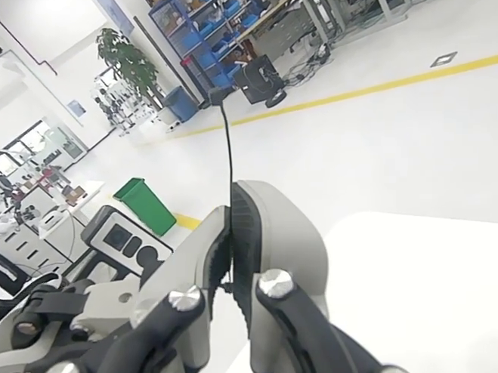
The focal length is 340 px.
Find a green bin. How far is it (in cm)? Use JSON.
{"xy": [146, 203], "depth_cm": 256.7}
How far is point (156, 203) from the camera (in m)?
2.60
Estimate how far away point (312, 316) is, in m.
0.08
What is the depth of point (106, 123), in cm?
680.9
